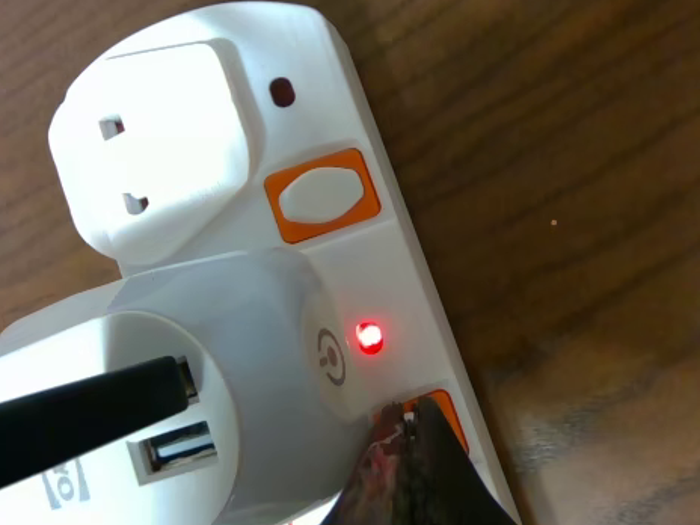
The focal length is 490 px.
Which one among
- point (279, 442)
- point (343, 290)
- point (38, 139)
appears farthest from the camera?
point (38, 139)

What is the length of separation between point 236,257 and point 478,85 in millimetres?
74

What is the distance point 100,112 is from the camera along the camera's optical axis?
115mm

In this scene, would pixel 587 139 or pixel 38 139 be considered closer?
pixel 587 139

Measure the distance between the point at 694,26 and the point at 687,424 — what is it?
0.294 feet

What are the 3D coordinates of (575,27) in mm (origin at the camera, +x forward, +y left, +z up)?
(110, -53, 55)

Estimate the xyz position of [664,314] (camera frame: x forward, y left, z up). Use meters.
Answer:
(0.106, -0.072, -0.012)

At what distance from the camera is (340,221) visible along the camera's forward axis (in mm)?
106

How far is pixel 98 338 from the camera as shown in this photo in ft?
0.264

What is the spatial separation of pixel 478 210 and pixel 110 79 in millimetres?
90

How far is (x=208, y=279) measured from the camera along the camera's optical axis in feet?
0.260

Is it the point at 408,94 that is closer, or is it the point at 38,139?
the point at 408,94

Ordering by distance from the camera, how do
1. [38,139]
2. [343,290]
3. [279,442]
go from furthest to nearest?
[38,139] → [343,290] → [279,442]

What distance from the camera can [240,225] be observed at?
0.108 meters

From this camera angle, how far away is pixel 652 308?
107 mm

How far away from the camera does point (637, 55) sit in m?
0.106

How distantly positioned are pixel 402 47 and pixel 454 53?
0.014 m

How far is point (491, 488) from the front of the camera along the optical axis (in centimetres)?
10.6

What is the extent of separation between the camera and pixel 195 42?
0.108m

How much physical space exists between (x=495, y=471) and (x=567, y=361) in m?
0.031

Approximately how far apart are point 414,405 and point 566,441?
1.89 inches

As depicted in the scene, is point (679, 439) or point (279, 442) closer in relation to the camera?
point (279, 442)

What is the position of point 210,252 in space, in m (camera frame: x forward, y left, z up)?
(0.111, 0.030, 0.002)
